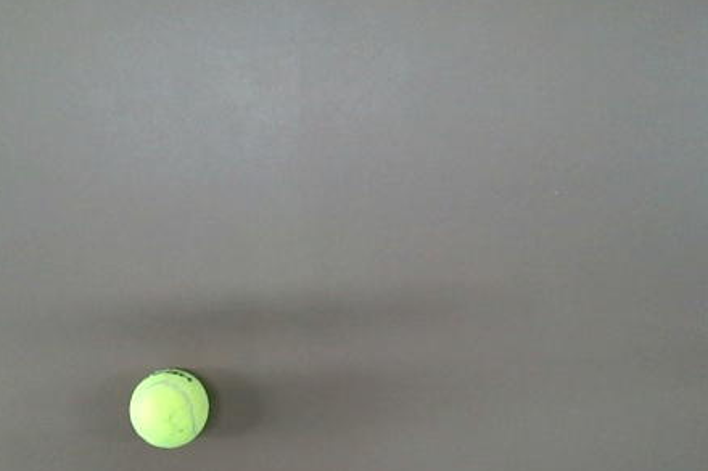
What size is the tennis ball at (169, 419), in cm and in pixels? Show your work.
Physical size: about 6.5 cm
Endpoints: (169, 368), (169, 449)
Size in pixels = 449 - 368 = 81 px
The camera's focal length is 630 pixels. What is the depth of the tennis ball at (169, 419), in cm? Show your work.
Distance from the camera = focal length * physical size / size in pixels = 630 * 6.5 / 81 = 50.6 cm
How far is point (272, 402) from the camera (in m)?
0.568
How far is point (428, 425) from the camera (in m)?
0.573
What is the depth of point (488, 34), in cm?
51.8
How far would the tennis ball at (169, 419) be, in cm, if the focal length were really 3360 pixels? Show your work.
Distance from the camera = focal length * physical size / size in pixels = 3360 * 6.5 / 81 = 269.6 cm
